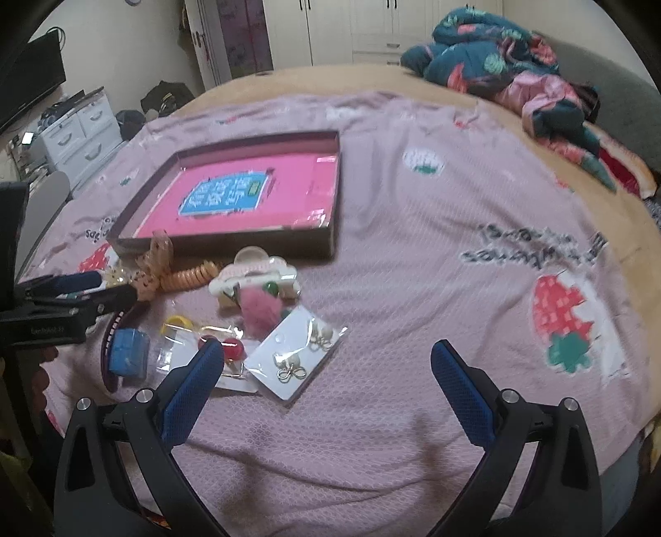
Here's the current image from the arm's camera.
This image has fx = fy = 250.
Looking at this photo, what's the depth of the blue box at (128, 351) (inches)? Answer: 6.3in, roughly.
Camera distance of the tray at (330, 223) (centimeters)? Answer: I'd estimate 21.9cm.
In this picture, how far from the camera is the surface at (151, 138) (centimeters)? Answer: Its depth is about 54.7cm.
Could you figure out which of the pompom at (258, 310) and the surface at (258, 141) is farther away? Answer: The surface at (258, 141) is the more distant one.
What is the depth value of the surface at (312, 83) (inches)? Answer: Roughly 31.1in.
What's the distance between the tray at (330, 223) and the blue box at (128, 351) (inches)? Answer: 8.5in
